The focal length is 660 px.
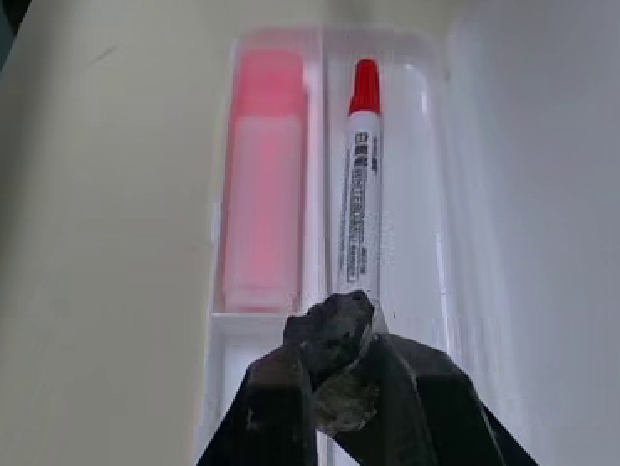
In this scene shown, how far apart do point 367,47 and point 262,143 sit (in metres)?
0.08

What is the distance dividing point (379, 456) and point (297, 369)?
34mm

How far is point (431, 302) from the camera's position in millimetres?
243

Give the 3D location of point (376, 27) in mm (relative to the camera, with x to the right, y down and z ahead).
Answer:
(32, -98, 329)

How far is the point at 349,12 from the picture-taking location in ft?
1.10

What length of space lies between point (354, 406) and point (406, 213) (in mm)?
175

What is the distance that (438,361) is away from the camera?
84 millimetres

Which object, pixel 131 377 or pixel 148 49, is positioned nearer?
pixel 131 377

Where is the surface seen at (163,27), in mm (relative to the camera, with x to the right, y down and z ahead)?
(-72, -100, 329)

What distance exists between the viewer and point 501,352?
0.738 feet

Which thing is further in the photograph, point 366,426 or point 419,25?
point 419,25

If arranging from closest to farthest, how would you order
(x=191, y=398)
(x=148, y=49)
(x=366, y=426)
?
(x=366, y=426), (x=191, y=398), (x=148, y=49)

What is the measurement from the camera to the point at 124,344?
0.24 metres

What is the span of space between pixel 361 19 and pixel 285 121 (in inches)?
4.15

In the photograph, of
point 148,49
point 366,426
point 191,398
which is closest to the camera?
point 366,426

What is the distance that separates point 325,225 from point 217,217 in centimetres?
4.9

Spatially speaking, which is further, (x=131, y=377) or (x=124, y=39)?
(x=124, y=39)

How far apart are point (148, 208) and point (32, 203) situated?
0.05 meters

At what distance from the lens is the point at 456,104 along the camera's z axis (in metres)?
0.29

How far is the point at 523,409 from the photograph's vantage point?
0.21m

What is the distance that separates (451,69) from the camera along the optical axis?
30.4 centimetres

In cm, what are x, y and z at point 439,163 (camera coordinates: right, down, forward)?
(5.3, -2.8, 27.8)

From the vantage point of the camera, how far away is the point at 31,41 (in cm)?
32.3
